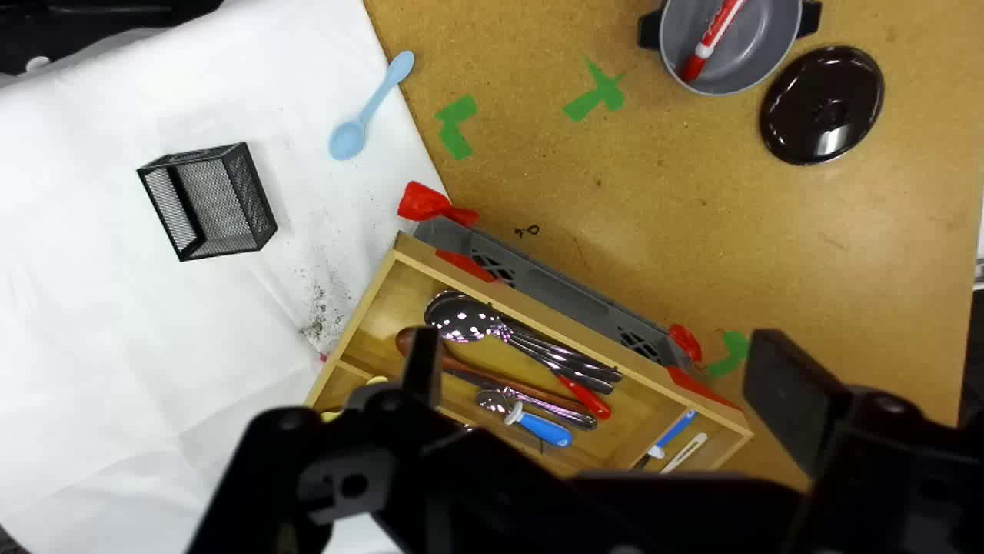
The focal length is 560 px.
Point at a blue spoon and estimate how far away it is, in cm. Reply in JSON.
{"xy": [367, 111], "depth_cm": 62.3}
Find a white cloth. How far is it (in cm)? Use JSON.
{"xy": [92, 308], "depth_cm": 75.8}
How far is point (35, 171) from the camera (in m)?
0.669
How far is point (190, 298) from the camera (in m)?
0.748
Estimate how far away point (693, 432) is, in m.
0.620
